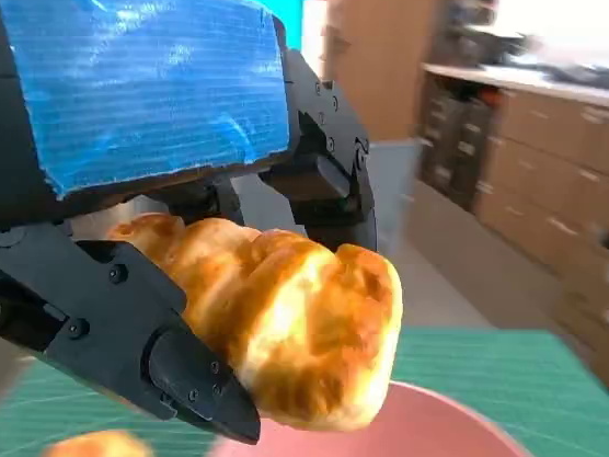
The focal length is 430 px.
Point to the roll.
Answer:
(291, 321)

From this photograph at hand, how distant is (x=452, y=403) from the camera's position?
28.5 cm

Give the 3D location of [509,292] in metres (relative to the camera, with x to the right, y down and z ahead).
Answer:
(0.899, 0.279, 1.902)

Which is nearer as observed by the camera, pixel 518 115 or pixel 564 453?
pixel 564 453

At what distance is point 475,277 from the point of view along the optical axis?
1.997 meters

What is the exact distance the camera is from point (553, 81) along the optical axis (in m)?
2.240

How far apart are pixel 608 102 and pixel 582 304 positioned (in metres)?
0.851

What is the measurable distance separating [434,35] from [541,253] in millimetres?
1806

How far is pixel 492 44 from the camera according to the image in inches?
109.56

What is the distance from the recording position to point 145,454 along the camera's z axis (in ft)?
0.955

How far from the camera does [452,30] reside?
121.24 inches

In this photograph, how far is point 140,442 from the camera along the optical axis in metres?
0.348

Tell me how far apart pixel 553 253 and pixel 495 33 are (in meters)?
1.551

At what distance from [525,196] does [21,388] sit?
2.347 meters

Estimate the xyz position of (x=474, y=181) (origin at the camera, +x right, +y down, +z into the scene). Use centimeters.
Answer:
(104.2, -28.8, 266.3)

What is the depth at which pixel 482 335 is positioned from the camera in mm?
526

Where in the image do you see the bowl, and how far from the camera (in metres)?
(412, 448), 0.292 metres

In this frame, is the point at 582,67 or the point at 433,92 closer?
the point at 582,67

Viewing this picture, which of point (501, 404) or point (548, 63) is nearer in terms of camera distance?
point (501, 404)
